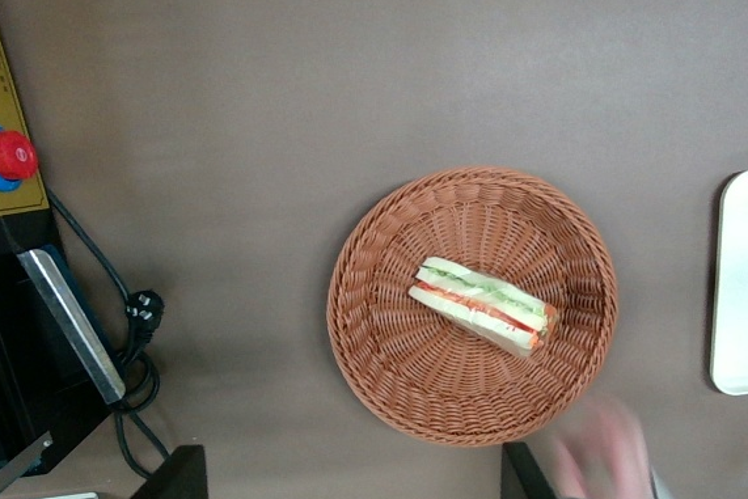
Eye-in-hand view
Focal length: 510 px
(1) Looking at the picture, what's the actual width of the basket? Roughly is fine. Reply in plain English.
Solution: Measured across, the basket comes to 291 millimeters.
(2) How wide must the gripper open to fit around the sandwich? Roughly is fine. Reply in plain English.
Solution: For the sandwich, the width is 52 millimeters.
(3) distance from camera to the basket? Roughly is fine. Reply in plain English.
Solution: From where the picture was taken, the basket is about 571 millimeters away.
